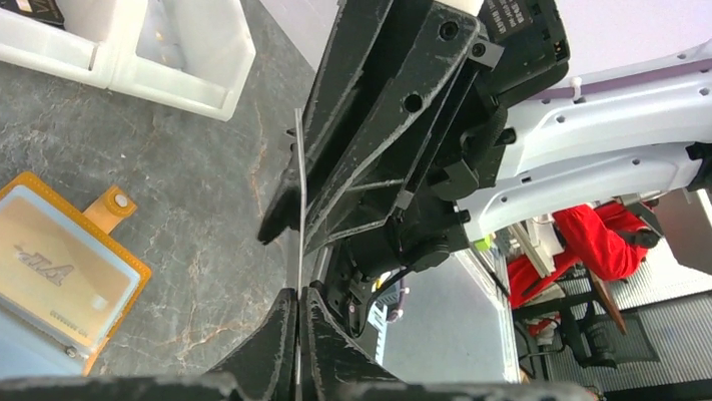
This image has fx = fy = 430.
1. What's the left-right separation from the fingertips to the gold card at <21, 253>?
16.0 cm left or so.
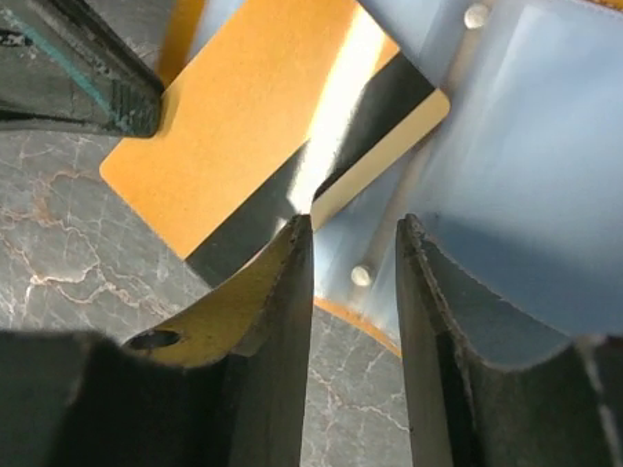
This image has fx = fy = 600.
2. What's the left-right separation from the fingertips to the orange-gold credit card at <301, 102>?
1.3 cm left or so.
